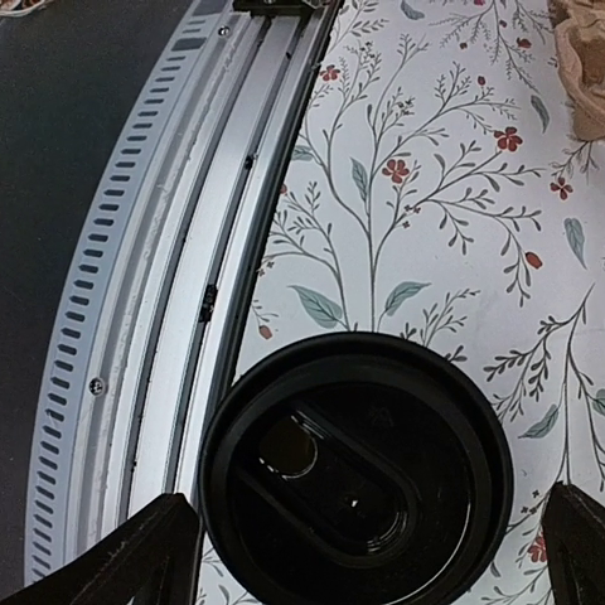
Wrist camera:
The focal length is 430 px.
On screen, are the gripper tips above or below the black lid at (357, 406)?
below
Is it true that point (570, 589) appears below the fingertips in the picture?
yes
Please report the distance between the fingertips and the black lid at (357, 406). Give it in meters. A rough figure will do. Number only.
0.03
